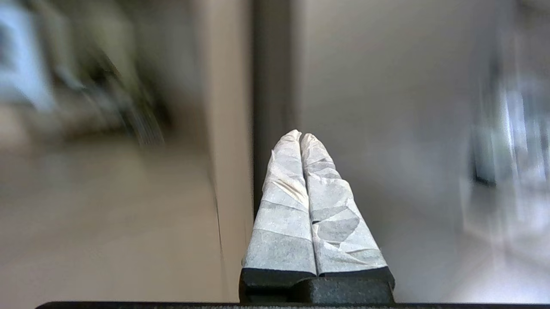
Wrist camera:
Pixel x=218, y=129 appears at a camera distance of 384 mm.
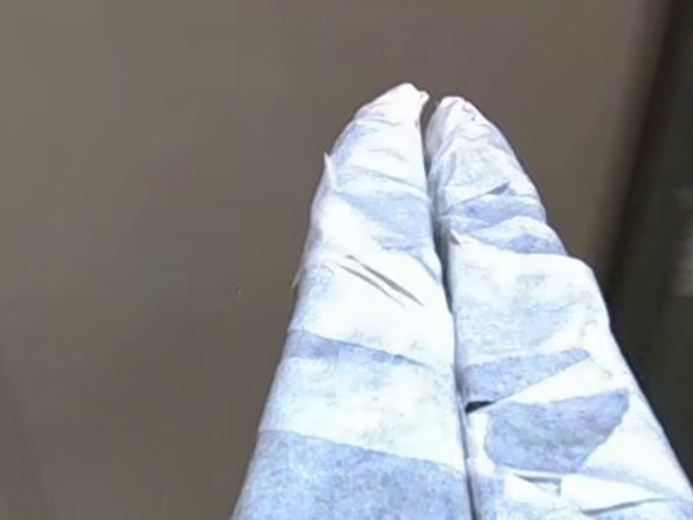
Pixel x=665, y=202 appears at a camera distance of 704 mm.
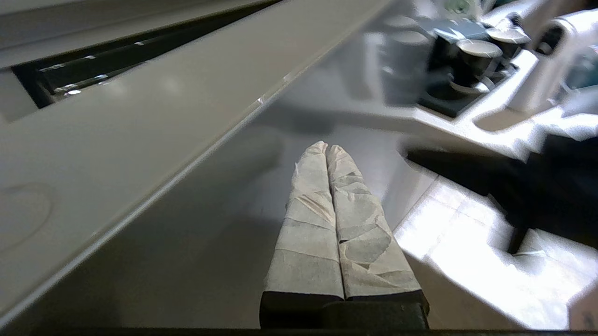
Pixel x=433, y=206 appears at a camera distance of 1644 mm.
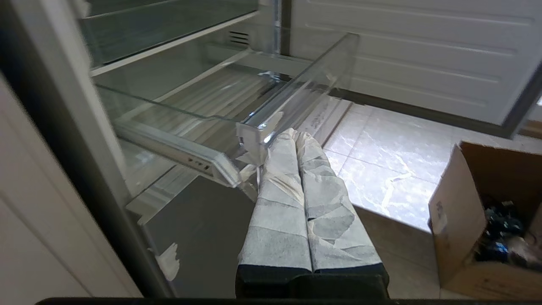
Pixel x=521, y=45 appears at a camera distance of 482 mm.
